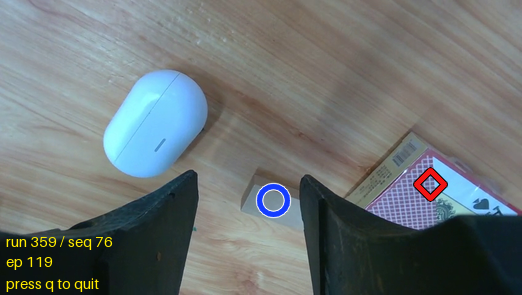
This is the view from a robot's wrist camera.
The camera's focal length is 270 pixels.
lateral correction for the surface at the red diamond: right
